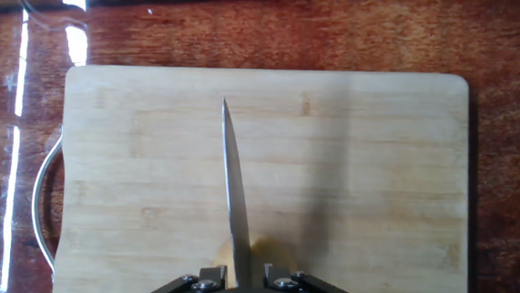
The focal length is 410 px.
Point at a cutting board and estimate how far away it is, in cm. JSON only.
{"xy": [352, 136], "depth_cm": 33.6}
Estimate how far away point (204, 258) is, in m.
0.335
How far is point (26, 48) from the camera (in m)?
0.372
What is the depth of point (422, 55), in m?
0.357
